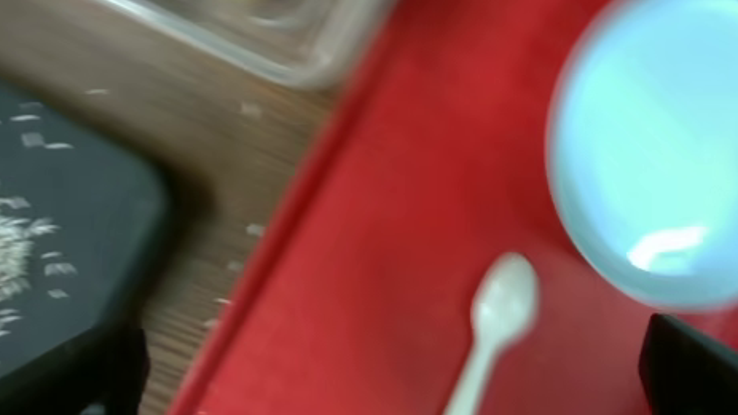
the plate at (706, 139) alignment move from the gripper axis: Right: 7.1 inches / down: 2.0 inches.
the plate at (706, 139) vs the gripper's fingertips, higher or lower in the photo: Higher.
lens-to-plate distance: 11.8 inches.
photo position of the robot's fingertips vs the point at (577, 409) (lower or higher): Higher.
